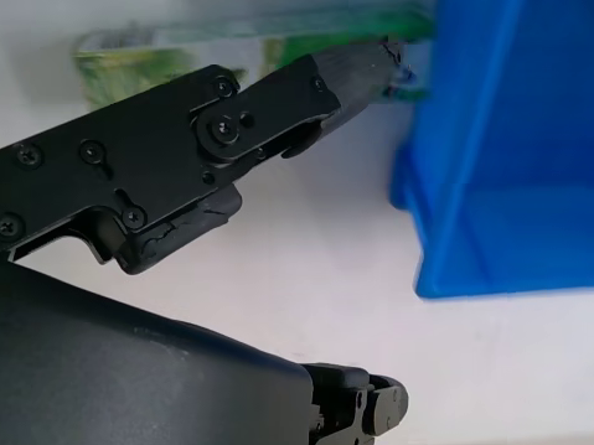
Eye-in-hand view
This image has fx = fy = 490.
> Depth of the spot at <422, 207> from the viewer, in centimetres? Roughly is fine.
~24 centimetres
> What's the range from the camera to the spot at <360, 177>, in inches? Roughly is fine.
~11 inches
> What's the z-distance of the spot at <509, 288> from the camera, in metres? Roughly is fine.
~0.24 metres
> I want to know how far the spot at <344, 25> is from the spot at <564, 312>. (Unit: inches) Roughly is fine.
~11 inches
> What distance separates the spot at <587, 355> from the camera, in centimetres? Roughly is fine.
~41 centimetres
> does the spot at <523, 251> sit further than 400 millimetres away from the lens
Nope
